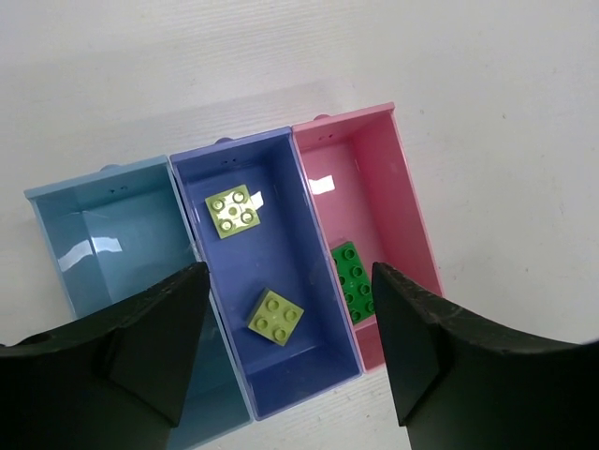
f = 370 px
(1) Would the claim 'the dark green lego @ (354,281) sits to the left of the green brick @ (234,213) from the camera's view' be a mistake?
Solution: yes
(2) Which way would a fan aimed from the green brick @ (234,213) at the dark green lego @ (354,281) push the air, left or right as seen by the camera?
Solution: right
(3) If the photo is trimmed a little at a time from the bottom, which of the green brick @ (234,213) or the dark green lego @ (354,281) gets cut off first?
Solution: the dark green lego
